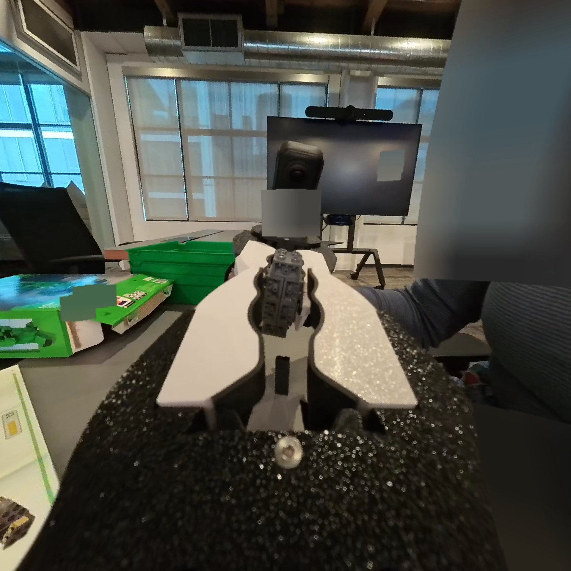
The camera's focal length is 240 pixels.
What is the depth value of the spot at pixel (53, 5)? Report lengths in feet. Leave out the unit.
8.7
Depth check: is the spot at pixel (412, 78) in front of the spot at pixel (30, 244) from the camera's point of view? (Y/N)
N.
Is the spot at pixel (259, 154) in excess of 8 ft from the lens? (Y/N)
Y.
